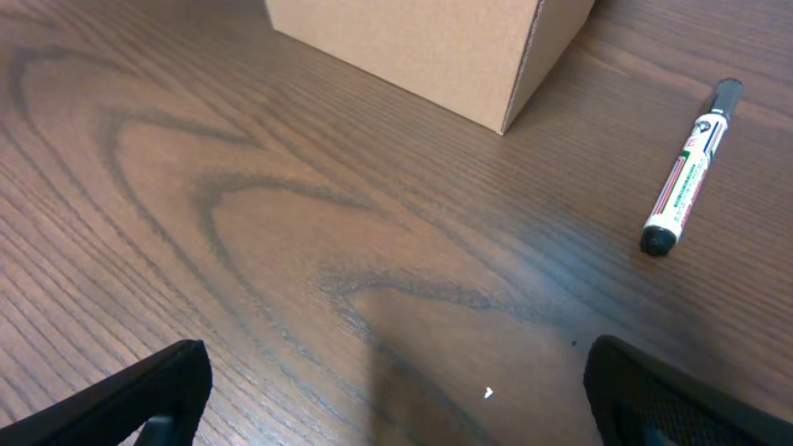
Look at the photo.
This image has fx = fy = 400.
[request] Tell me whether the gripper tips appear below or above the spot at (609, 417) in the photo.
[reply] Above.
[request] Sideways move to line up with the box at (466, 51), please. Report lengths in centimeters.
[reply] Right: 3.7 cm.
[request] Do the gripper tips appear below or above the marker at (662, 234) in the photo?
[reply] Below.
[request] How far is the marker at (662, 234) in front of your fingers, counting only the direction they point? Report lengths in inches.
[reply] 4.0 in.
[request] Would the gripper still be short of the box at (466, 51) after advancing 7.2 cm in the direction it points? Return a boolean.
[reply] True
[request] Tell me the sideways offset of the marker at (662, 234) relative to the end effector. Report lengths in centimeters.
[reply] Right: 12.9 cm.
